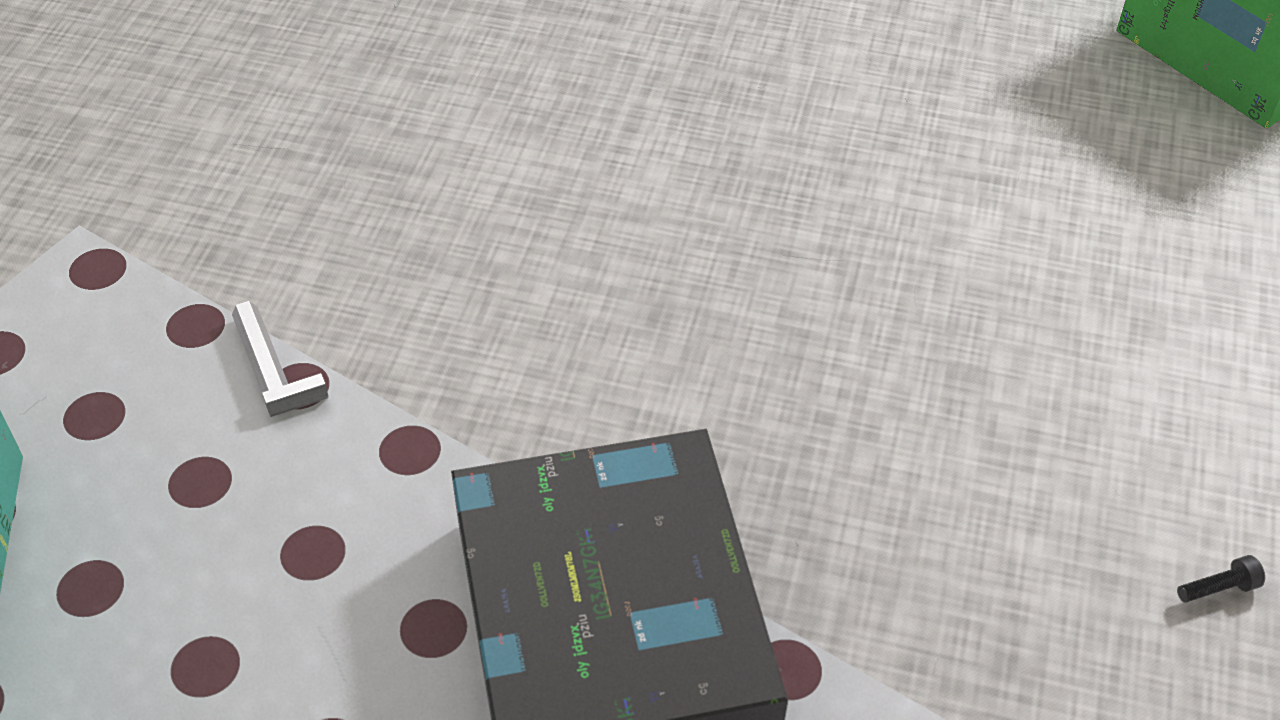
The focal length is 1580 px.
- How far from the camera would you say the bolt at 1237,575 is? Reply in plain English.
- About 0.441 meters from the camera.
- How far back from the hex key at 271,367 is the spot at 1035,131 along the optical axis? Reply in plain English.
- Estimated 0.083 meters.
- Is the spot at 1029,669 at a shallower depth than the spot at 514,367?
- Yes
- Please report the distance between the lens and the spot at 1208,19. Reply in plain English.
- 0.564 meters from the camera.
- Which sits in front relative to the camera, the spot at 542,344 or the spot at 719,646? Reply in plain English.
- the spot at 719,646
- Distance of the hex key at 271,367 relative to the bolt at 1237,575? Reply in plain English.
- Estimated: 0.288 meters.
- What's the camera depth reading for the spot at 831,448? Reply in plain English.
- About 0.476 meters from the camera.
